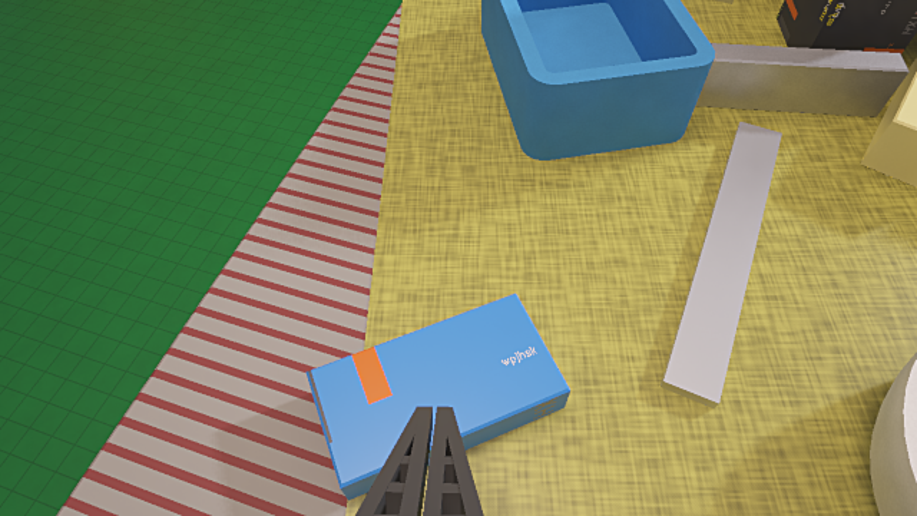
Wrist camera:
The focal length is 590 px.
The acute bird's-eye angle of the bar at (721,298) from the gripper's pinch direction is 66 degrees.
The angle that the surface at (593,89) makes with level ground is 90 degrees.
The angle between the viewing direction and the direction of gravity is 35 degrees.
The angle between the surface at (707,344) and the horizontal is 0 degrees.
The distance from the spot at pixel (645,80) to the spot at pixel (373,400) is 6 inches.
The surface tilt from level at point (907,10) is 90 degrees.
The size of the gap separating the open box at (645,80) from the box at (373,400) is 3 inches.
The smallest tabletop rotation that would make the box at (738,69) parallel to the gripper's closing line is 5 degrees.
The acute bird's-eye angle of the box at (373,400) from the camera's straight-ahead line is 68 degrees.
